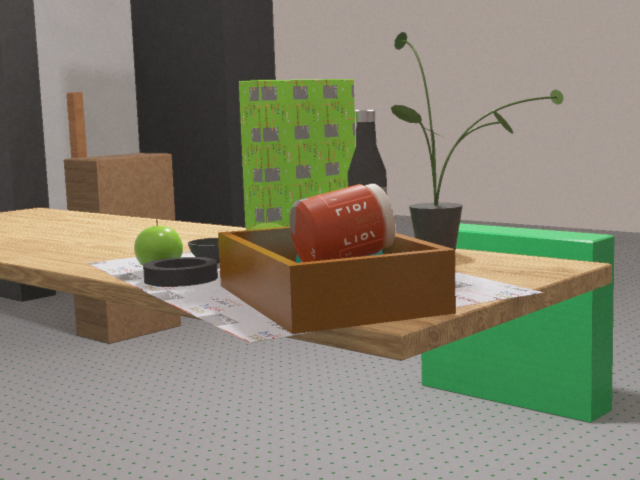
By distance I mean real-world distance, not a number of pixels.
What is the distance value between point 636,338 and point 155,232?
2340 mm

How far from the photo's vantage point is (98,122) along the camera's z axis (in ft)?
20.247

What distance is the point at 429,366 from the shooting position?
2.780 m

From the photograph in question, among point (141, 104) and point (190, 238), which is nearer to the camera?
point (190, 238)

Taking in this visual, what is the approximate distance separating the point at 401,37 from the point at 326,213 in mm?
524

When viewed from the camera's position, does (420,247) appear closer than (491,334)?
Yes

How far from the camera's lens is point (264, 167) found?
1455 millimetres

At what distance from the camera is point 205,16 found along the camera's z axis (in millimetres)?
3949

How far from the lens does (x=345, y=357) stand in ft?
10.332

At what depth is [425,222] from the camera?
1456 mm

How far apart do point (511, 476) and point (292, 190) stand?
100.4 centimetres

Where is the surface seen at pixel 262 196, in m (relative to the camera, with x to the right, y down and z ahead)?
(-0.090, -0.068, 1.461)

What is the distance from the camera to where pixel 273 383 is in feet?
9.468

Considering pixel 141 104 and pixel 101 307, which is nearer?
pixel 101 307

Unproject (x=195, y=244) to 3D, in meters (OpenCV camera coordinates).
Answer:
(-0.201, 0.007, 1.500)

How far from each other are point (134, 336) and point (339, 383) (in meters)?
1.001

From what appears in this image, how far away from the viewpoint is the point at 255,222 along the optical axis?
1484 millimetres
